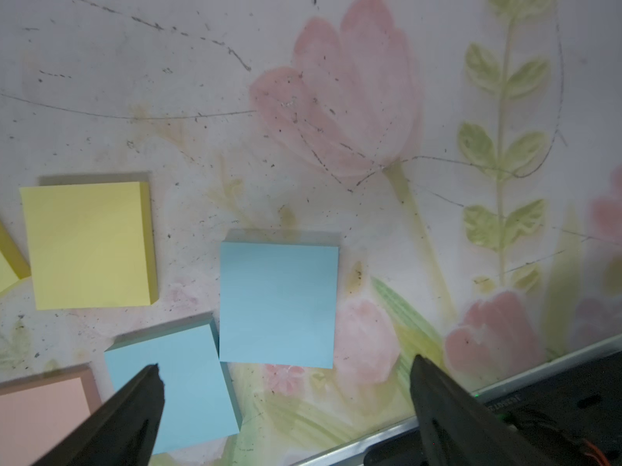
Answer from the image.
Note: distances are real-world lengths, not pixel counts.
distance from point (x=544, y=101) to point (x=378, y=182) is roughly 4.4 in
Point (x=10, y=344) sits 6.8 in from the camera.
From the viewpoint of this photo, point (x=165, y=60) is 6.2 in away.
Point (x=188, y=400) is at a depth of 7.0 in.
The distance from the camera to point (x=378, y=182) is 7.0 in.
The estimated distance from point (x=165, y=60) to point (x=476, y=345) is 10.9 in.
